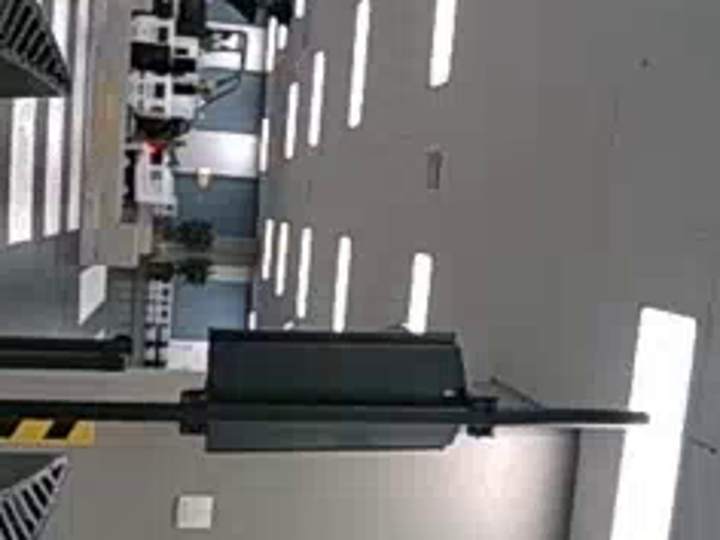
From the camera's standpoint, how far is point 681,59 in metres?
2.299

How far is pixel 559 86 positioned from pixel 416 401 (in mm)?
1848

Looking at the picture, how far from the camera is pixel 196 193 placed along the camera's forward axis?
12080 mm

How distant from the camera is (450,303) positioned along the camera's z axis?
4.067 meters

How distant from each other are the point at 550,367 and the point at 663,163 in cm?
103.3

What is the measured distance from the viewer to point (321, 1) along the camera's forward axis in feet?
27.749

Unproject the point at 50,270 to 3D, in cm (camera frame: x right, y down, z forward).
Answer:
(-238.3, 0.1, 489.4)

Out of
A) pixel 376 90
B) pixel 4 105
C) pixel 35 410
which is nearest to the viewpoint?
pixel 35 410

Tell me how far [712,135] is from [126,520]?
7.682 feet

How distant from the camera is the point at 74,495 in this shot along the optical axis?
7.310 ft

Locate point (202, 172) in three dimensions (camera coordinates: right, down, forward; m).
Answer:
(-2.898, -1.792, 11.955)

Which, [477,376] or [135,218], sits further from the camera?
[135,218]

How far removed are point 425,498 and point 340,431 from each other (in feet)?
3.250

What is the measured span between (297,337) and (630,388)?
1.359m

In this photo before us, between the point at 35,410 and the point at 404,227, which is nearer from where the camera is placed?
the point at 35,410

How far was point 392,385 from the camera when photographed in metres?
1.777

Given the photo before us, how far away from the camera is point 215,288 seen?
12.468 metres

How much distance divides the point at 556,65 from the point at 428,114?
1576 millimetres

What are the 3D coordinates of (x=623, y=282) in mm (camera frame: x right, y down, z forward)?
(973, 46, 2533)

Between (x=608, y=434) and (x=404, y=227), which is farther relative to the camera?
(x=404, y=227)

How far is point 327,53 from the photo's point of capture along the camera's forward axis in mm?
7880

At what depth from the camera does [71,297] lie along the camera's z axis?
579.2 cm

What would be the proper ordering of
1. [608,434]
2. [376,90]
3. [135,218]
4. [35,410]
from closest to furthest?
1. [35,410]
2. [608,434]
3. [376,90]
4. [135,218]
